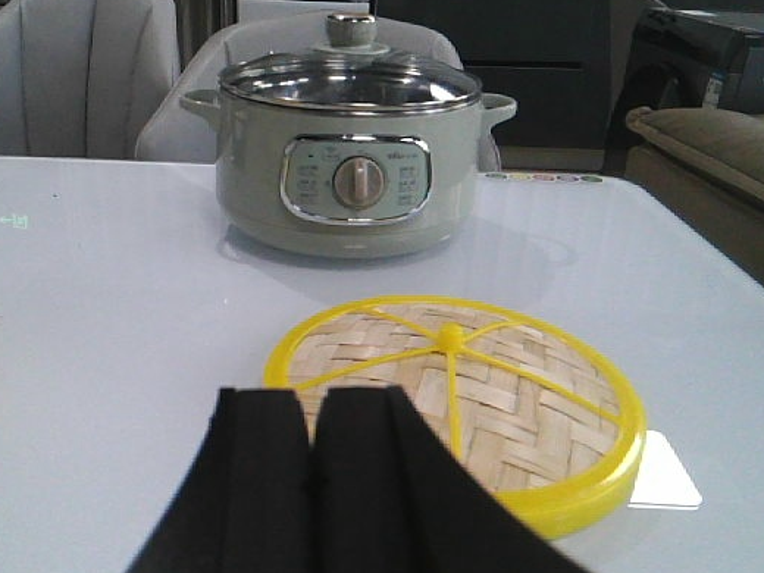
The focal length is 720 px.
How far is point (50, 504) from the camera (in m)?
0.36
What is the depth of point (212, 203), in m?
0.77
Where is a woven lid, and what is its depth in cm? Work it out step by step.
Pixel: (472, 395)
Endpoints: (302, 321), (638, 471)
Apparent span = √((638 − 302)² + (471 − 321)²) = 368 px
True span ≈ 21.9 cm
Depth = focal length × true span / apparent span = 720 × 21.9 / 368 = 42.8 cm
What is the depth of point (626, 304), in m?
0.58
